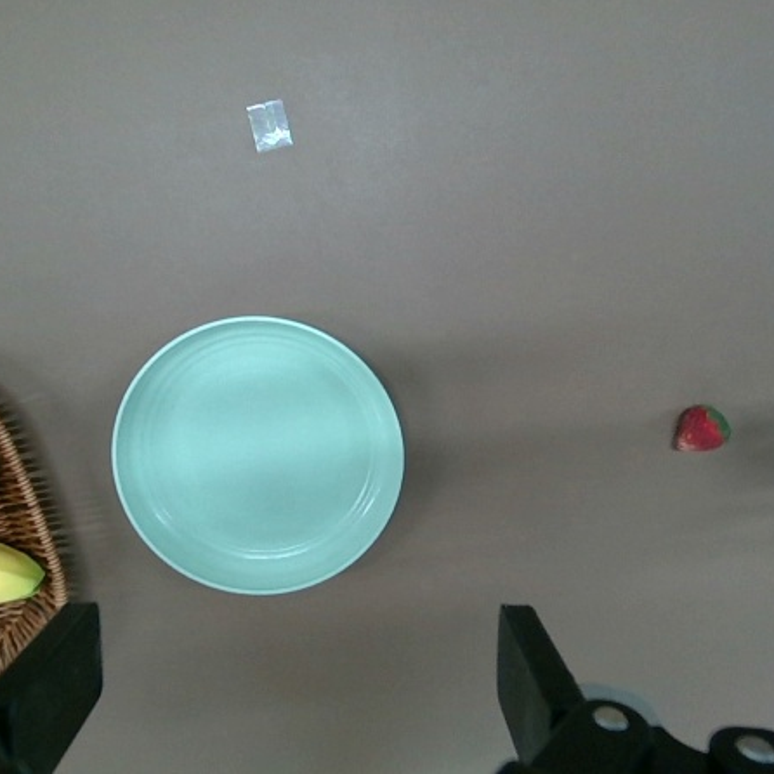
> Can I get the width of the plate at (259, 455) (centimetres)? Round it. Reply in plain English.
Side to side, the width of the plate at (259, 455) is about 20 centimetres.
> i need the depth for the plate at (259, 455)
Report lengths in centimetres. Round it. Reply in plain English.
From the viewpoint of this photo, the plate at (259, 455) is 48 centimetres away.
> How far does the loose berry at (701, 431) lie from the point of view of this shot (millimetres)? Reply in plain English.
In this image, the depth of the loose berry at (701, 431) is roughly 469 millimetres.
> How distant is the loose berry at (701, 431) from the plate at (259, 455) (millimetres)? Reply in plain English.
As the crow flies, the plate at (259, 455) to the loose berry at (701, 431) is 312 millimetres.
